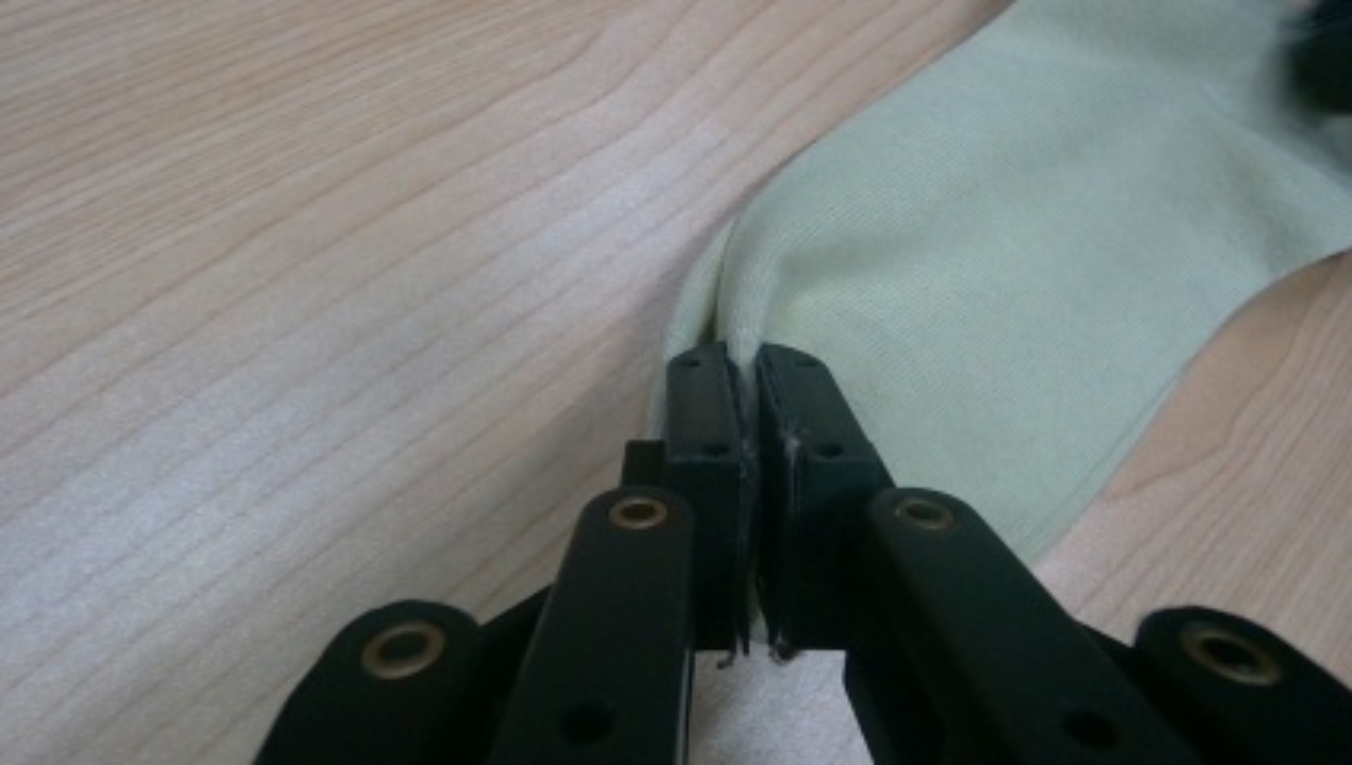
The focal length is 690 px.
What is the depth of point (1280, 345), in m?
0.145
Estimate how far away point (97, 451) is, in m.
0.096
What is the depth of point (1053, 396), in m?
0.114
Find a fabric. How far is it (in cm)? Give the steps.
Pixel: (1012, 243)
Endpoints: (892, 96), (1174, 378)
Span in the image = √((1174 − 892)² + (378 − 96)²) = 399 px
Physical span ≈ 7.5 cm
Depth = focal length × physical span ÷ span in the image = 690 × 7.5 ÷ 399 = 13.0 cm
